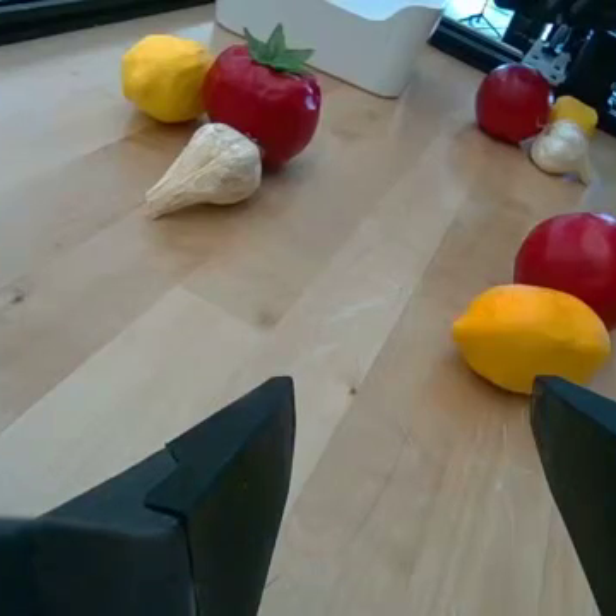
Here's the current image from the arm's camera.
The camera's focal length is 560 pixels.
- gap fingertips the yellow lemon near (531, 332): 146 millimeters
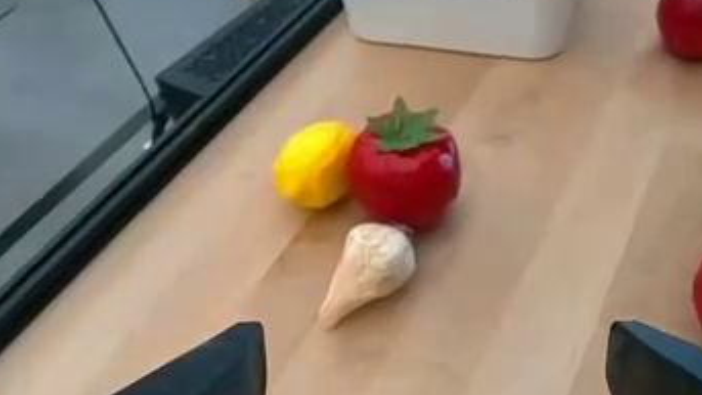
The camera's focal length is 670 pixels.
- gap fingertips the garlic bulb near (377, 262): 248 millimeters
